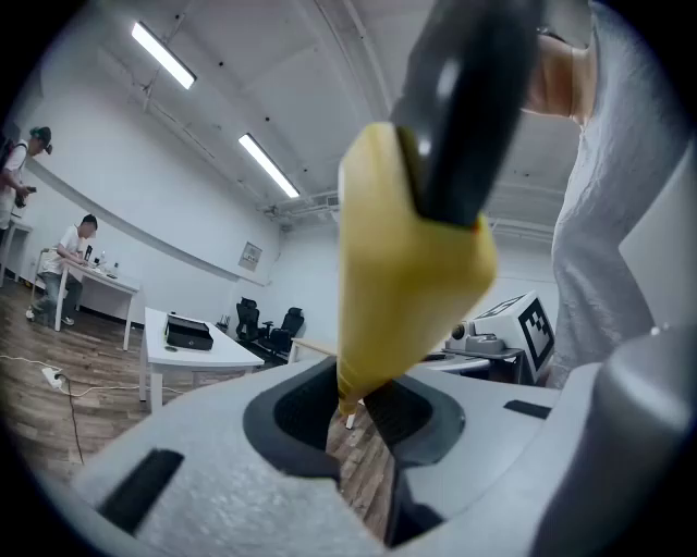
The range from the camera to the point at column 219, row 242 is 2.60 m.
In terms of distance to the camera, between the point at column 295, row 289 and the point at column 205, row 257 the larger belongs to the point at column 295, row 289.
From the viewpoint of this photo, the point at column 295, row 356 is 1.88 m away.
